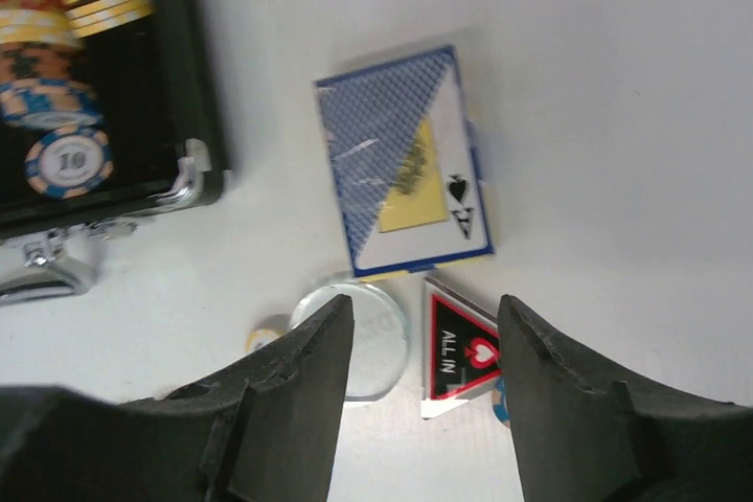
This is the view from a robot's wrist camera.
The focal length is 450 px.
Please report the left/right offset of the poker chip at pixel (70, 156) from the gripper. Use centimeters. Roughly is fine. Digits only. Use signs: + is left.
18
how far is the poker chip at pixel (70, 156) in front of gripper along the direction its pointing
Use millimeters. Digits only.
99
